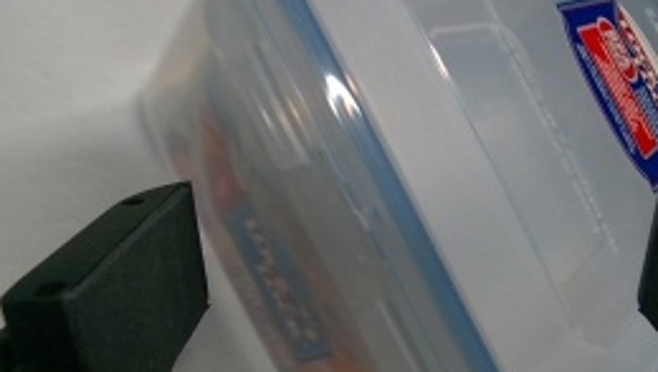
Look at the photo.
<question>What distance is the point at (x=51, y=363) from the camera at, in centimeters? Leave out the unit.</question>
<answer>7</answer>
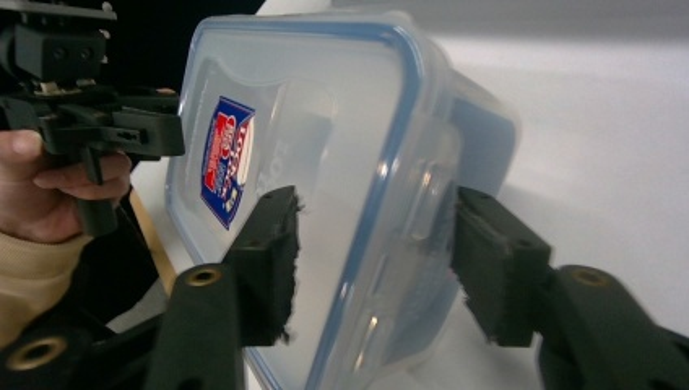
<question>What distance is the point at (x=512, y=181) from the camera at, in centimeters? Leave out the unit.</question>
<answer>17</answer>
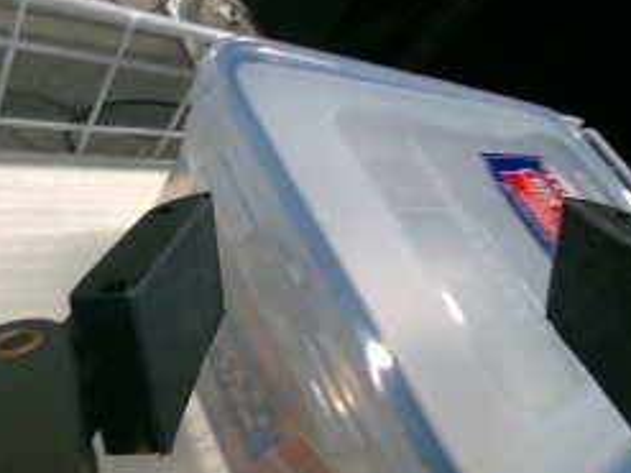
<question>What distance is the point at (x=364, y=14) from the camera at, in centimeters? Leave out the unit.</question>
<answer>143</answer>
